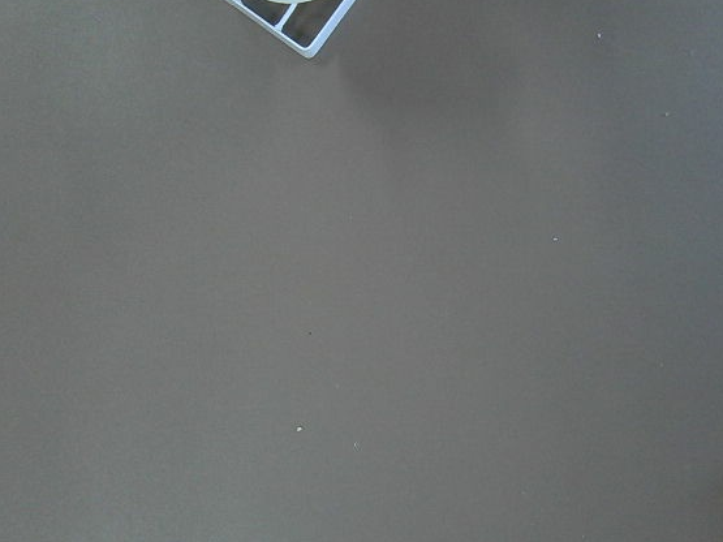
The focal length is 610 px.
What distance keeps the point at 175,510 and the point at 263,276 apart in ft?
0.53

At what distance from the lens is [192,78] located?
409 millimetres

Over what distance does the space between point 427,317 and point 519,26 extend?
19.9cm

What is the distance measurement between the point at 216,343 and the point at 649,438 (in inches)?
11.09

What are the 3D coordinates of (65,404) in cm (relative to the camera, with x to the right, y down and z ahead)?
(-19.6, 8.9, 40.7)

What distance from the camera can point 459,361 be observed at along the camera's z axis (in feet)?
1.27

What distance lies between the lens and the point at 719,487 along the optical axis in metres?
0.37

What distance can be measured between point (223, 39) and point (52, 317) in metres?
0.22

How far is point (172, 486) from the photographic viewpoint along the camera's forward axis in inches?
15.71

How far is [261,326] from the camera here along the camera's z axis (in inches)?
15.68

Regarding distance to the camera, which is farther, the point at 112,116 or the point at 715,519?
the point at 112,116

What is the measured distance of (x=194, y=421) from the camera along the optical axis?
0.40m

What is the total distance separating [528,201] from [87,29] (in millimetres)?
319

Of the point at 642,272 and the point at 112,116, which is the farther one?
the point at 112,116

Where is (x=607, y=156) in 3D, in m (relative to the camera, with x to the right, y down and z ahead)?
(0.158, -0.073, 0.385)

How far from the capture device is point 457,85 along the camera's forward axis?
0.39 metres

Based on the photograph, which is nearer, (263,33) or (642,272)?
(642,272)

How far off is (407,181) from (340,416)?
0.16 metres

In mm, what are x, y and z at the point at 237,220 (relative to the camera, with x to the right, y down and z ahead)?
(-82, -33, 402)

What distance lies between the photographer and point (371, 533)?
38.7 cm

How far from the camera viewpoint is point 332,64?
0.40 meters
